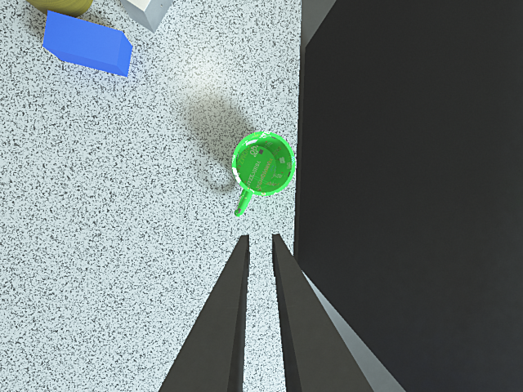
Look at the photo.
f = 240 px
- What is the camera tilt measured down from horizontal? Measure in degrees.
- 80 degrees
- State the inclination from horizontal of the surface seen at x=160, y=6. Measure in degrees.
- 90 degrees
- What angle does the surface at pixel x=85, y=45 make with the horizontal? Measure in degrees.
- 0 degrees
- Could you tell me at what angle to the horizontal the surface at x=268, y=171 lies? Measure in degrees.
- 0 degrees
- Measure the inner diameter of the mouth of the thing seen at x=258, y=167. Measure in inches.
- 2.8 inches
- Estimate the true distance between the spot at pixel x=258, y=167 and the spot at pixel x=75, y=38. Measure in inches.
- 10.7 inches
